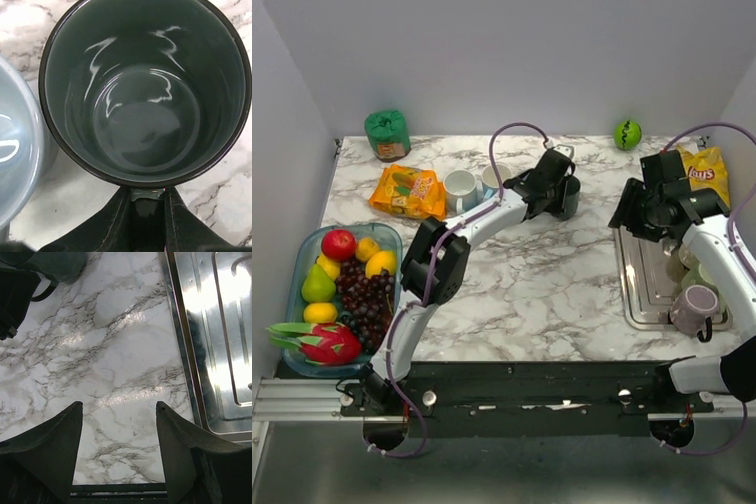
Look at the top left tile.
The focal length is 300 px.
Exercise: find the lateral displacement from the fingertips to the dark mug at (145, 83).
0.3 centimeters to the left
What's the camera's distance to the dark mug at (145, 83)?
17.0 centimeters
